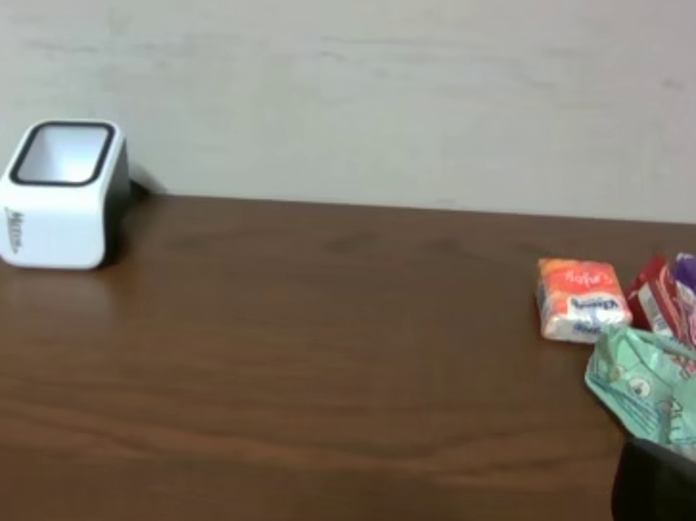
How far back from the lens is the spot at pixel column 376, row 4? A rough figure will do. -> I'd say 53cm.
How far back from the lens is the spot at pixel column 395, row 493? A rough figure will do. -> I'd say 31cm.
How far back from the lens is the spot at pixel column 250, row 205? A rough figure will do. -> I'd say 60cm.
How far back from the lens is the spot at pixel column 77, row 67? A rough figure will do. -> I'd say 55cm.
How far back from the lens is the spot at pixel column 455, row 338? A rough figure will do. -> I'd say 44cm.
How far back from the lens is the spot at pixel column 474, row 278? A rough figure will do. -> I'd say 51cm.
